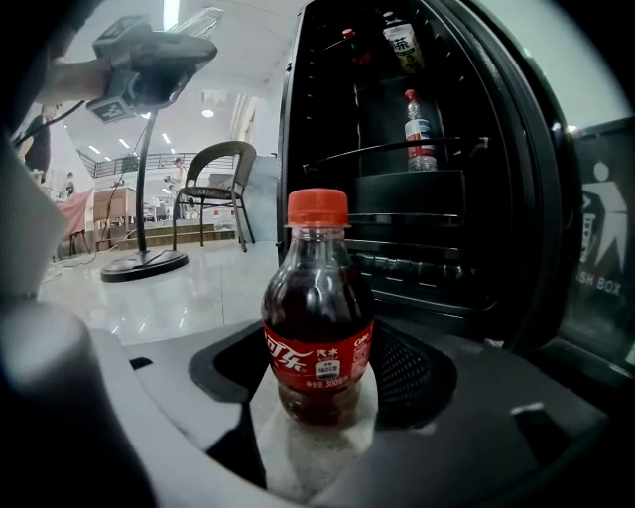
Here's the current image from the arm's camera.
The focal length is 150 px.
Question: Estimate the camera's range to the spot at pixel (x=199, y=299). Tell me briefly.
Answer: It's about 28.3 centimeters away.

Question: Estimate the camera's range to the spot at pixel (x=415, y=216). Tell me briefly.
Answer: It's about 18.9 centimeters away.

Question: Estimate the camera's range to the spot at pixel (x=256, y=188). Tell me briefly.
Answer: It's about 135.2 centimeters away.

Question: Estimate the camera's range to the spot at pixel (x=244, y=235). Tell me briefly.
Answer: It's about 136.8 centimeters away.

